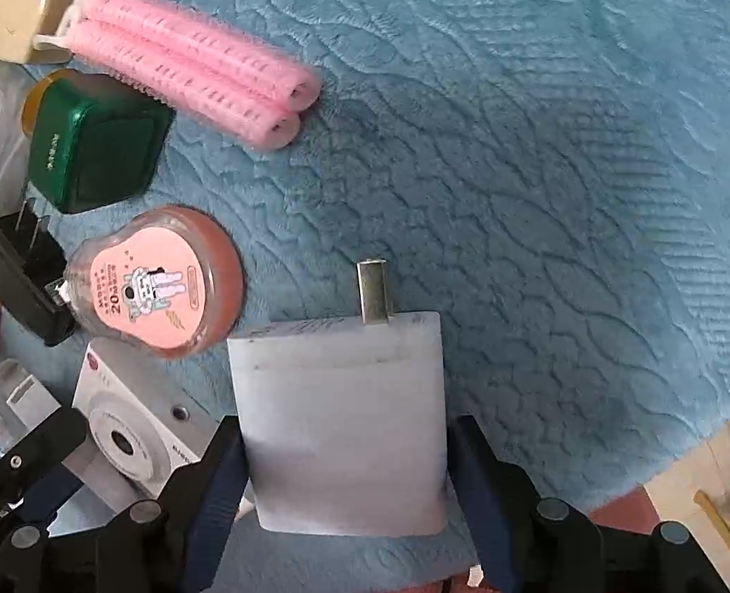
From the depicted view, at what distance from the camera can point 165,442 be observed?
5.68 inches

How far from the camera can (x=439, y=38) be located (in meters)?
0.10

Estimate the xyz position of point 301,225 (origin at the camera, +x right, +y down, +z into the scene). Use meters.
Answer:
(-0.019, -0.022, 0.130)

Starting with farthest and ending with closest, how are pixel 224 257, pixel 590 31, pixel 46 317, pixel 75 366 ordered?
pixel 75 366 > pixel 46 317 > pixel 224 257 > pixel 590 31

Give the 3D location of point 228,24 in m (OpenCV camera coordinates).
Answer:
(-0.042, -0.086, 0.112)

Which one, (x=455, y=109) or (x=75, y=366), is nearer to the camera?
(x=455, y=109)

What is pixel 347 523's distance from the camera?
10.3 centimetres

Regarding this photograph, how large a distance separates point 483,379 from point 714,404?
8.8 centimetres

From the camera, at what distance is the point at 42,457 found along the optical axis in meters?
0.14

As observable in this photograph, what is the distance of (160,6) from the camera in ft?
0.33

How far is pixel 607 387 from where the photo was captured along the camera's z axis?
0.12 m

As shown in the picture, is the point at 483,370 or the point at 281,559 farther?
the point at 281,559

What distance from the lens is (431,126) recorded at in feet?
0.36

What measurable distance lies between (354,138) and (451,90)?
0.03 m

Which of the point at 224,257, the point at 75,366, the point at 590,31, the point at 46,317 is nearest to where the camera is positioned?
the point at 590,31

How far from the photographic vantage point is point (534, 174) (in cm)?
10.8

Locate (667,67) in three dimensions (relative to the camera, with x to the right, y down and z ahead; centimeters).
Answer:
(8.4, -6.4, 8.6)

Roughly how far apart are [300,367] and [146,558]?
57 millimetres

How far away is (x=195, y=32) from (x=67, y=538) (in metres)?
0.13

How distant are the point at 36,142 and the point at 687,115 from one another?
0.19 meters

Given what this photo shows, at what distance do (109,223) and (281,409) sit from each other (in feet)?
0.36

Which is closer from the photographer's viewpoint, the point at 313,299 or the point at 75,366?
the point at 313,299

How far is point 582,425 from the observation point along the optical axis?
0.419 feet
